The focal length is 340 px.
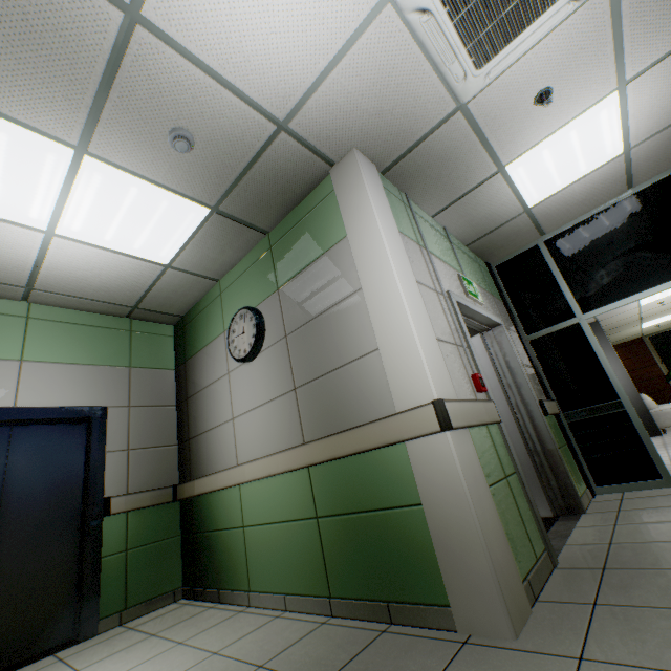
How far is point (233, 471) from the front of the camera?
3.24 metres

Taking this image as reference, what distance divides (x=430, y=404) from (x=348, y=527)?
109cm

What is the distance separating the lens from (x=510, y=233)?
4480 millimetres

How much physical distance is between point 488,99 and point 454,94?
0.32 metres

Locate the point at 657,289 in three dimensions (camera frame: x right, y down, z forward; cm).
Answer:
(370, -52, 385)

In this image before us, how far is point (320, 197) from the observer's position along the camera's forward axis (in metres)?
3.02

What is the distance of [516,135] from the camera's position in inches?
119

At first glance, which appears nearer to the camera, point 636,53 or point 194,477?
point 636,53

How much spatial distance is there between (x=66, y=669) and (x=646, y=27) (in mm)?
6215

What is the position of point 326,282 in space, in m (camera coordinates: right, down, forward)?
(-0.07, -0.44, 2.81)

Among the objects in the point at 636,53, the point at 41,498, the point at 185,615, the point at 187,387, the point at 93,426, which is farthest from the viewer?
the point at 187,387

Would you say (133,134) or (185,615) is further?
(185,615)

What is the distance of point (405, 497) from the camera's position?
2.06 meters

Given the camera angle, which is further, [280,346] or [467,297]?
[467,297]

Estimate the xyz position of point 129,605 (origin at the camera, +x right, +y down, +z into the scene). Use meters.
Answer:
(-2.02, 2.65, 3.29)

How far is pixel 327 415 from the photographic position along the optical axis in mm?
2592

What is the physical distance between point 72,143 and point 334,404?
257cm

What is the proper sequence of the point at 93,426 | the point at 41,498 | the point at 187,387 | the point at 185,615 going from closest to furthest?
the point at 185,615 < the point at 41,498 < the point at 93,426 < the point at 187,387

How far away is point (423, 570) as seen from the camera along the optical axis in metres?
1.93

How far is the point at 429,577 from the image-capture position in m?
1.90

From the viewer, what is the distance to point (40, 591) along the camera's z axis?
2.99 meters

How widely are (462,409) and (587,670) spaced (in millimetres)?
1188

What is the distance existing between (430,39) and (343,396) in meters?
2.43
